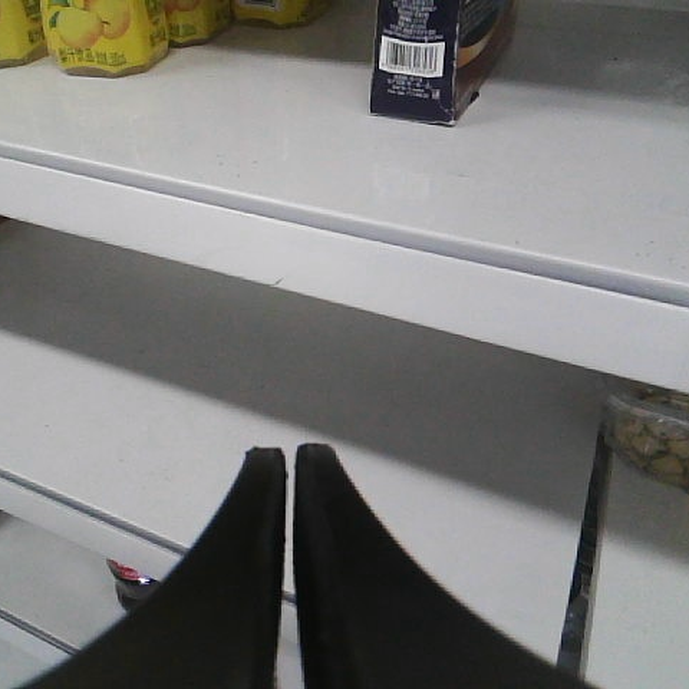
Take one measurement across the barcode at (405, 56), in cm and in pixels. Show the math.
Real size ≈ 3.0 cm
Edges: (379, 54), (442, 61)
Apparent size = √((442 − 379)² + (61 − 54)²) = 63 px
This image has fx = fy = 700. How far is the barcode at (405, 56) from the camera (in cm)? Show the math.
Depth = focal length × real size / apparent size = 700 × 3.0 / 63 = 33.3 cm
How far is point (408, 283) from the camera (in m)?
0.265
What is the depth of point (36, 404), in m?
0.625
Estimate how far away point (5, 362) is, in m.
0.671
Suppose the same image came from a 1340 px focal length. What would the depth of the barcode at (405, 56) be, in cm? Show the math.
Depth = focal length × real size / apparent size = 1340 × 3.0 / 63 = 63.8 cm
